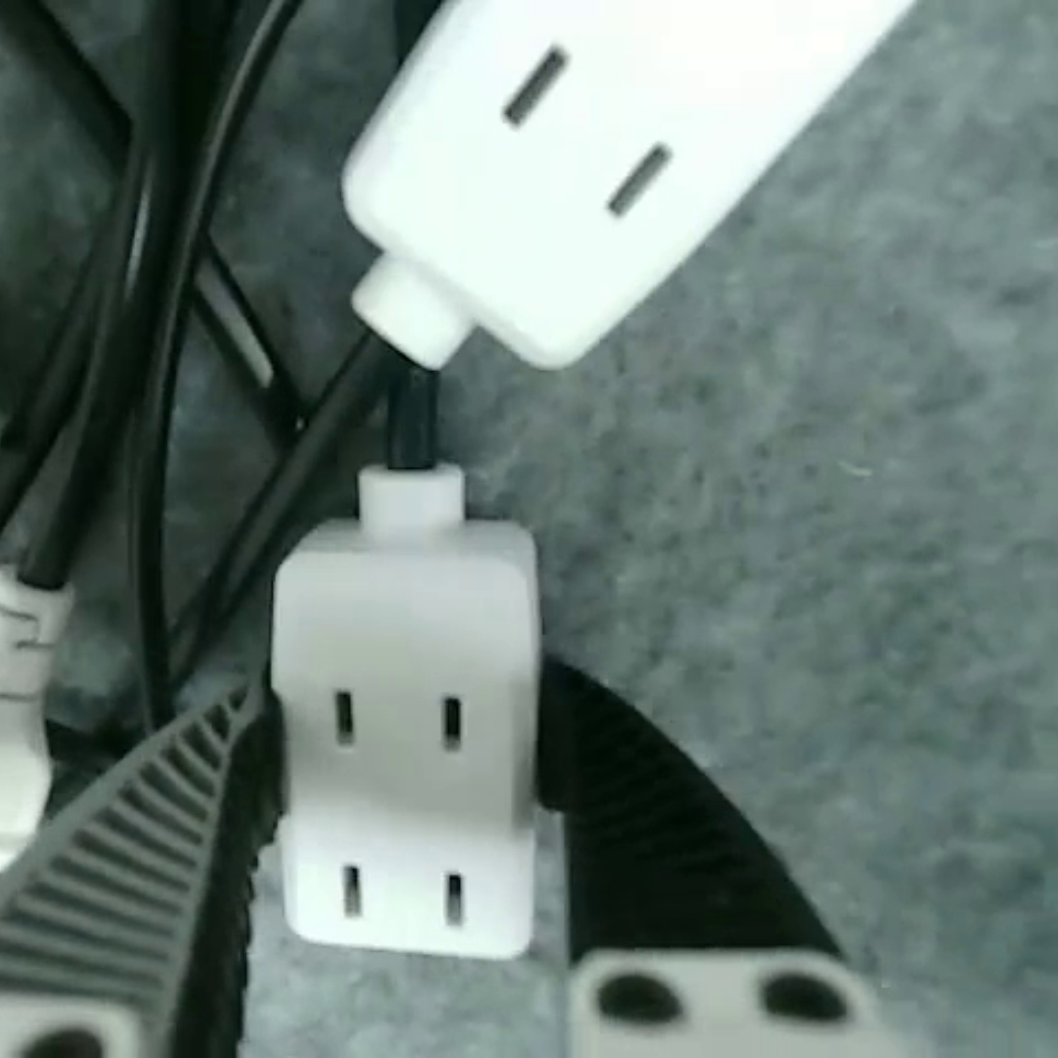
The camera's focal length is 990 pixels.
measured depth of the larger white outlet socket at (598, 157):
8.5 centimeters
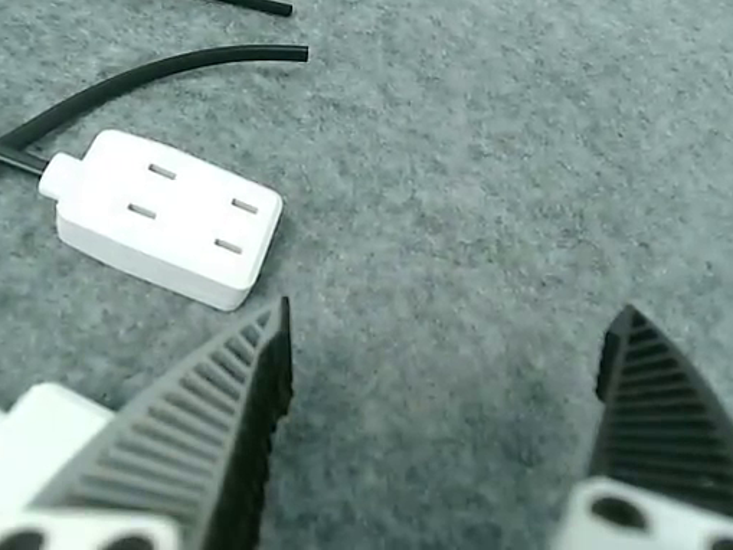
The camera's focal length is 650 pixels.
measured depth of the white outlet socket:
15.7 centimeters
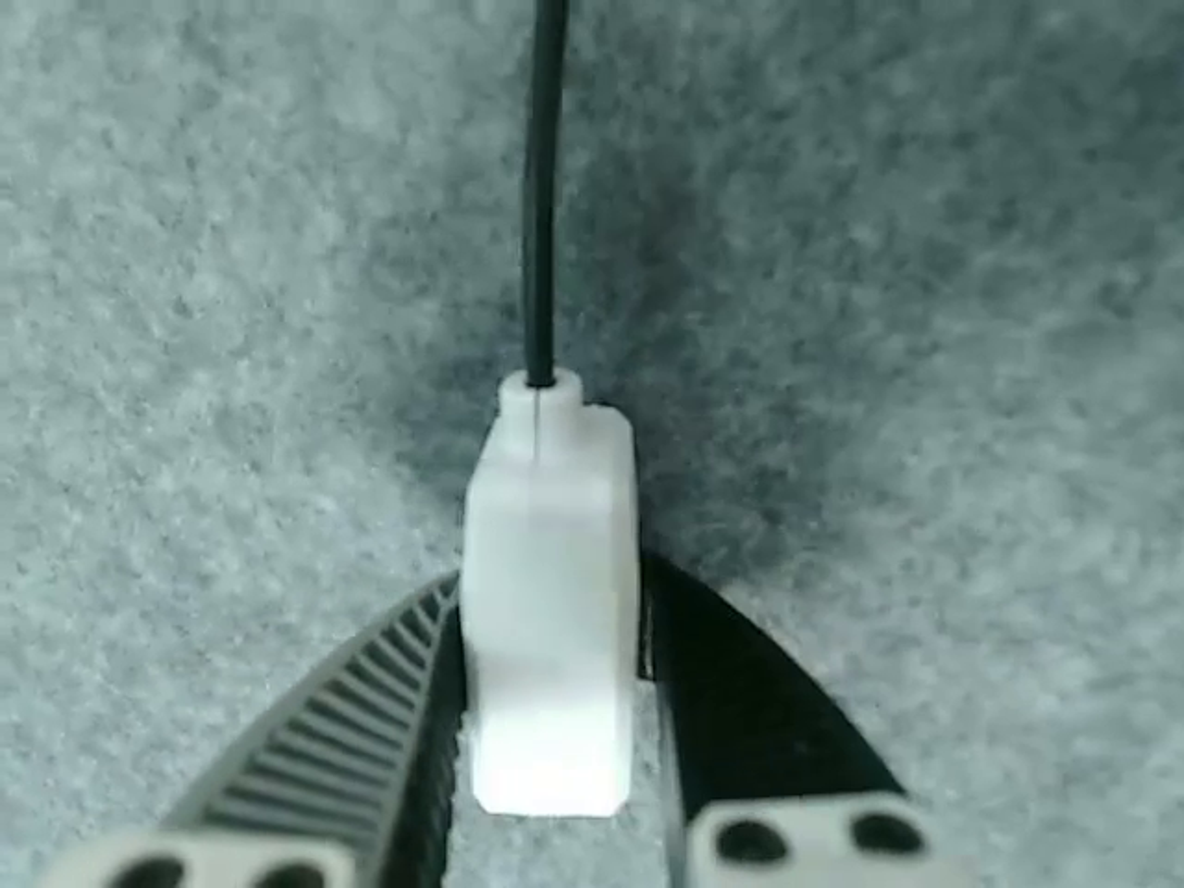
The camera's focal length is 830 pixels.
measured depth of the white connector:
9.9 centimeters
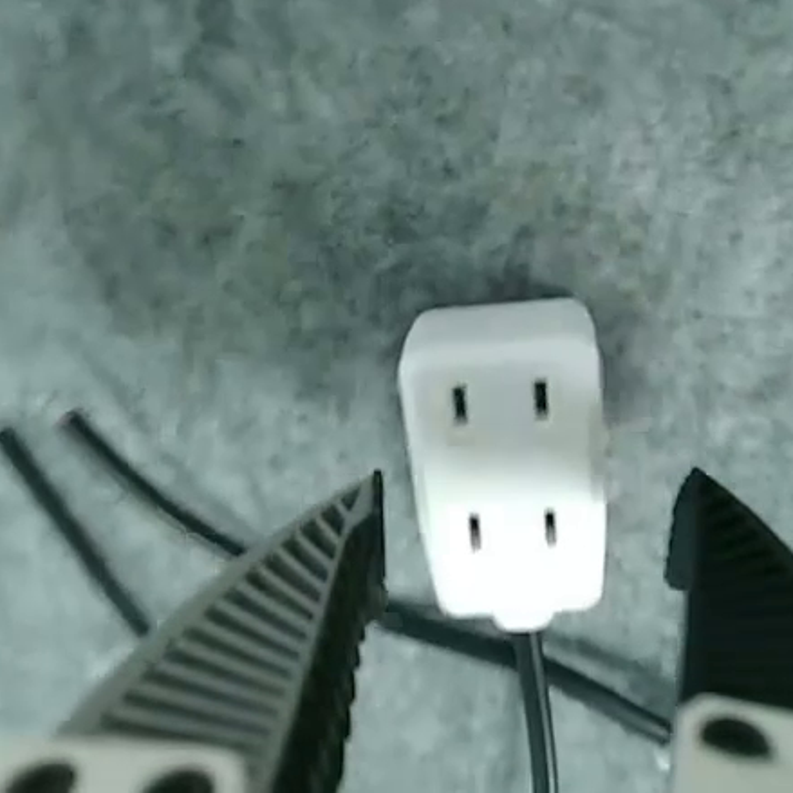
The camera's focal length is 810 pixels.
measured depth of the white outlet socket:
12.1 centimeters
